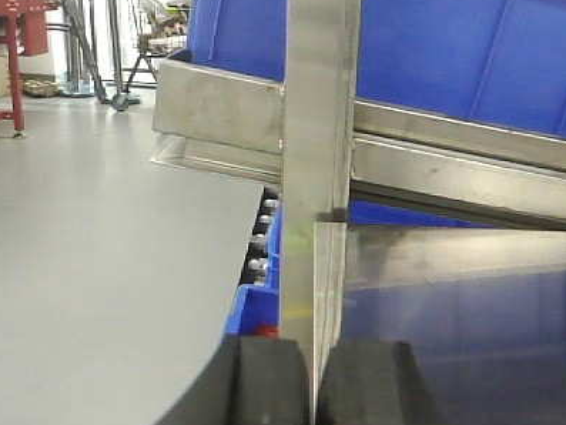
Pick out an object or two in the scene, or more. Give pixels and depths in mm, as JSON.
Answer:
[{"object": "steel rack post", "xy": [324, 91], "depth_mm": 604}]

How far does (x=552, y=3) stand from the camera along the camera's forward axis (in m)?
0.71

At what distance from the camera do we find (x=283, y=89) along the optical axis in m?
0.62

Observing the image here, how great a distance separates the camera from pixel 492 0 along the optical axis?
0.71 m

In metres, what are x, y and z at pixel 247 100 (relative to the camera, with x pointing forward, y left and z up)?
(0.657, 0.032, 0.104)

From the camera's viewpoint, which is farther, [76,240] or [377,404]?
[76,240]

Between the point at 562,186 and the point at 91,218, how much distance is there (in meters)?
2.22

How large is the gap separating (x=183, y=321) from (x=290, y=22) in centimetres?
142.0

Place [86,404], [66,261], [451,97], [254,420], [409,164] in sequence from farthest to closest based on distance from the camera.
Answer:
[66,261] > [86,404] > [451,97] > [409,164] > [254,420]

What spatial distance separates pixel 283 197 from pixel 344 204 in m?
0.06

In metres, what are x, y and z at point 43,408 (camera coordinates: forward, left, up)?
(1.523, 0.513, -0.422)

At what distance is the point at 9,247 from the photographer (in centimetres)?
235.9

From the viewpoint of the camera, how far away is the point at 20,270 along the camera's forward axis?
218.7 centimetres

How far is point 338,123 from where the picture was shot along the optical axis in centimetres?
61.2

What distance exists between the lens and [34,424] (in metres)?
1.47

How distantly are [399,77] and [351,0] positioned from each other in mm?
180

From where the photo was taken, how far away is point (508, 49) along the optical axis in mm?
734

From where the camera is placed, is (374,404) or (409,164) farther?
(409,164)
